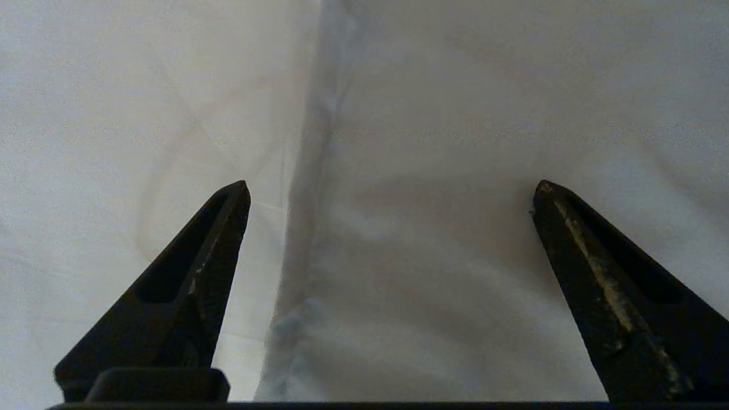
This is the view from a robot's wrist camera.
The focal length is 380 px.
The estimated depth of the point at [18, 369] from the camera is 8.2 inches.
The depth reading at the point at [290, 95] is 10.1 inches.
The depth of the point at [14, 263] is 8.0 inches.
